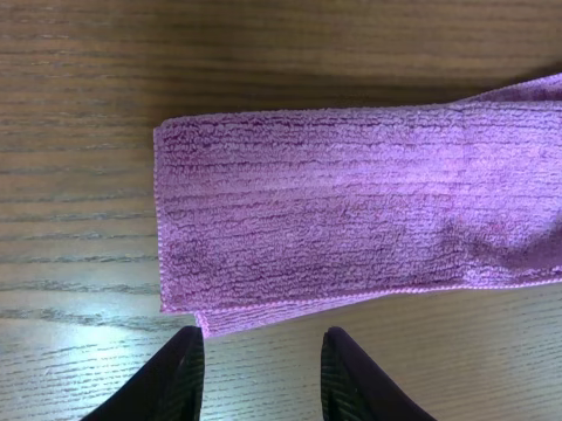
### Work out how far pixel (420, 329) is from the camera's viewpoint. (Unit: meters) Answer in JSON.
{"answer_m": 0.234}

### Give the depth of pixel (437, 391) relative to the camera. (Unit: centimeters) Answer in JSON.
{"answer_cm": 24.4}

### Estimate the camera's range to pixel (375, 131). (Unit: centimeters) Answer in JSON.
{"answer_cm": 18.3}

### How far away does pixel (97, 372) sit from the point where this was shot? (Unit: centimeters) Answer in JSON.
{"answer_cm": 18.5}

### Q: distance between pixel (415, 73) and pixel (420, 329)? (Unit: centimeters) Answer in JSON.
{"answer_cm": 14.9}

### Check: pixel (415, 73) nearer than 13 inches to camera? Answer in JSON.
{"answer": true}

